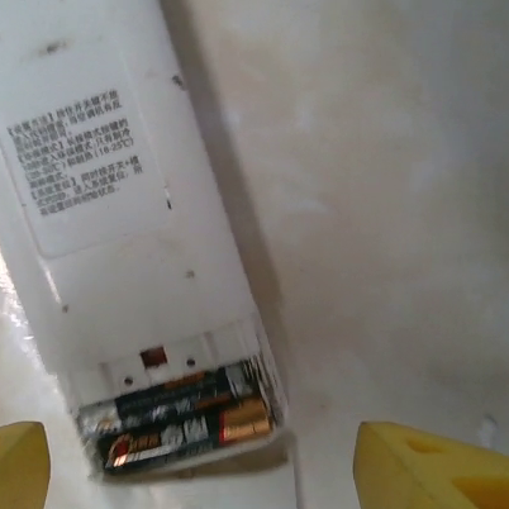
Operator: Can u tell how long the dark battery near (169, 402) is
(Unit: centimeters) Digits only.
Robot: 4.5
